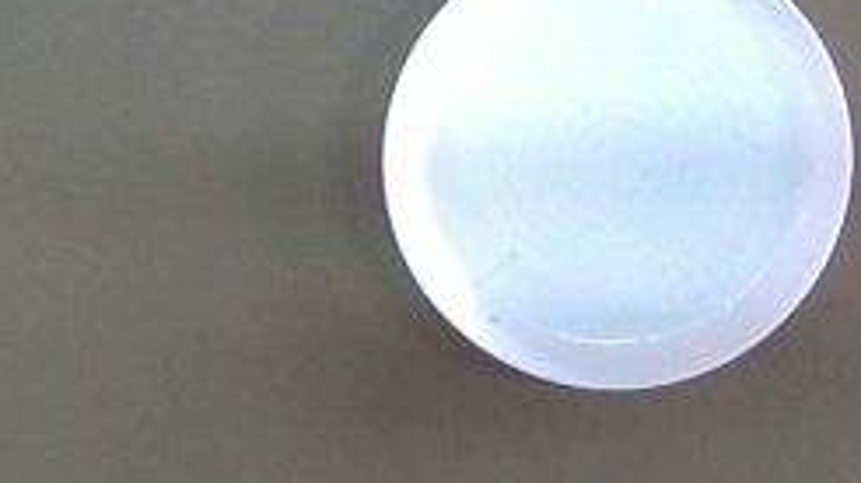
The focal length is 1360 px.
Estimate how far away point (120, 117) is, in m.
0.55
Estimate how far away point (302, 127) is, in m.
0.55
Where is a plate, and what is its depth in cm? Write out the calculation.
Position in the image: (614, 124)
Edge pixels: (383, 159), (852, 159)
Size in pixels = 852 - 383 = 469 px
Actual size ≈ 18.6 cm
Distance = focal length × actual size / size in pixels = 1360 × 18.6 / 469 = 53.9 cm
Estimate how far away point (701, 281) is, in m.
0.56
